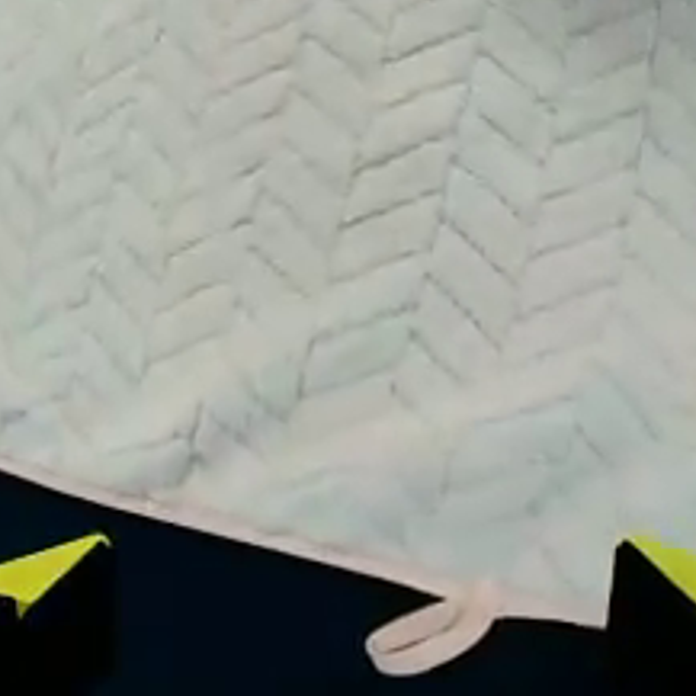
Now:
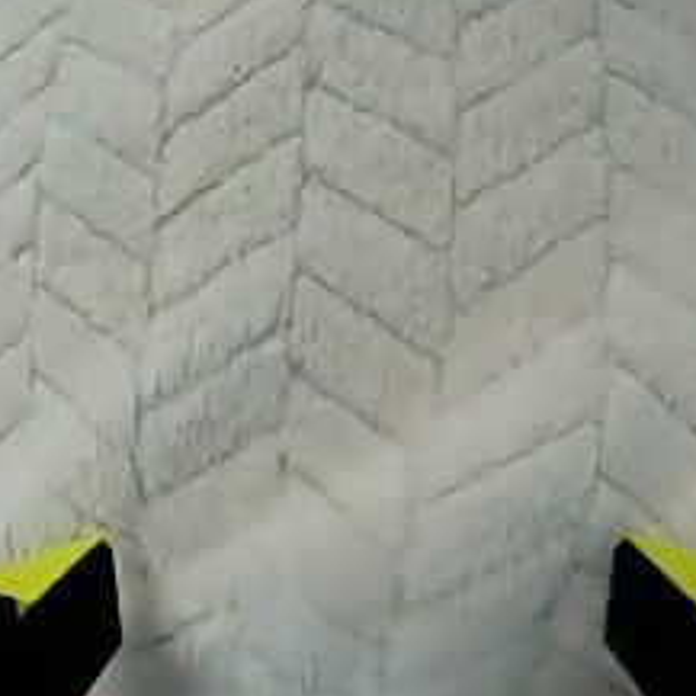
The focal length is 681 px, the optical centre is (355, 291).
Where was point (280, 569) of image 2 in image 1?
[378, 451]
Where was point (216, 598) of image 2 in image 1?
[330, 463]
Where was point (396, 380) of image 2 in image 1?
[471, 351]
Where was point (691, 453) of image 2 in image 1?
[633, 432]
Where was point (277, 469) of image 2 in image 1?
[388, 392]
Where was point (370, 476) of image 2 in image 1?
[444, 404]
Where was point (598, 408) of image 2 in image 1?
[583, 392]
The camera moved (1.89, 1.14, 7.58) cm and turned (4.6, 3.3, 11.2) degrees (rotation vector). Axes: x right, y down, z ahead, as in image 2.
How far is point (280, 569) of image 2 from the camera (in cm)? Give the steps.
Match in image 1: (378, 451)
Lens distortion: too large to triangulate
Depth ≈ 11.0 cm
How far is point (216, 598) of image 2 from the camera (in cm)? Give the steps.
Match in image 1: (330, 463)
Lens distortion: too large to triangulate
Depth ≈ 11.1 cm
